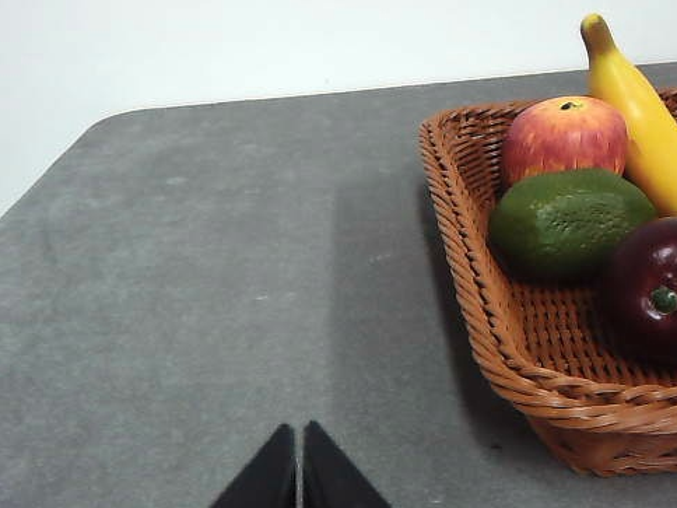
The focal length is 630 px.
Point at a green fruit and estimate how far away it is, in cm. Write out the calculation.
Position in the image: (558, 224)
Edge pixels: (511, 269), (613, 174)
Size in the image = √((613 − 511)² + (269 − 174)²) = 139 px
True size ≈ 6.9 cm
Depth = focal length × true size ÷ size in the image = 630 × 6.9 ÷ 139 = 31.3 cm
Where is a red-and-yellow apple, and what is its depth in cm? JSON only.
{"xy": [564, 133], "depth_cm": 35.3}
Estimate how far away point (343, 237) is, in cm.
42.7
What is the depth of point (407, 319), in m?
0.343
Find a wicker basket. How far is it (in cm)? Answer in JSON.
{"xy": [614, 414], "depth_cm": 19.7}
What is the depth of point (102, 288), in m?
0.401
